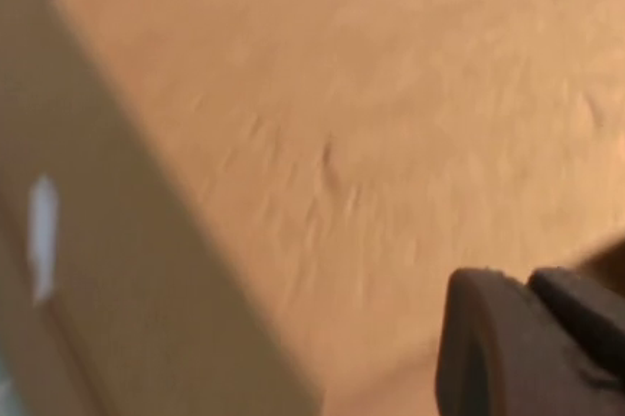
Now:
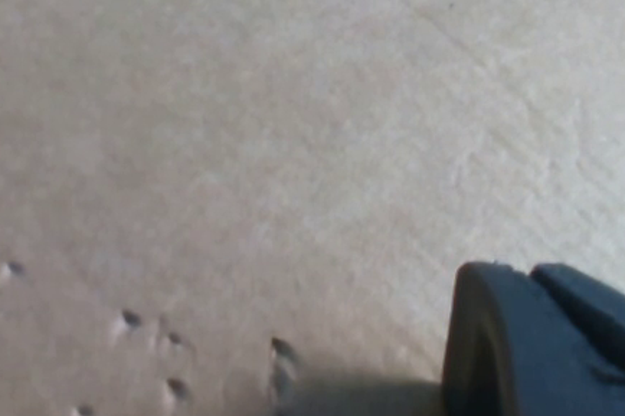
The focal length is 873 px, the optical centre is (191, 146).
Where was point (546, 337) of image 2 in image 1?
on the gripper
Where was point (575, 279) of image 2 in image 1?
on the gripper
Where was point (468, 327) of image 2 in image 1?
on the gripper
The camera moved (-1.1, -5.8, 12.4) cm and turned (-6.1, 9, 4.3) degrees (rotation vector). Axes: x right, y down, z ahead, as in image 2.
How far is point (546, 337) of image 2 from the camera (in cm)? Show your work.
Same point in image 1: it moves with the camera, so can't triangulate
Depth by eye: about 9.6 cm
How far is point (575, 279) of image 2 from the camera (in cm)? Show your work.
Same point in image 1: it moves with the camera, so can't triangulate
Depth by eye: about 11.0 cm
